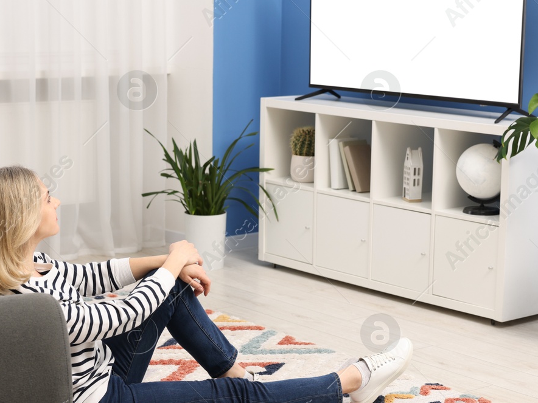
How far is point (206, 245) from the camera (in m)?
4.629
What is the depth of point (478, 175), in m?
3.736
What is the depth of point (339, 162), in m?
4.379
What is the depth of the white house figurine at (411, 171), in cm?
404.7
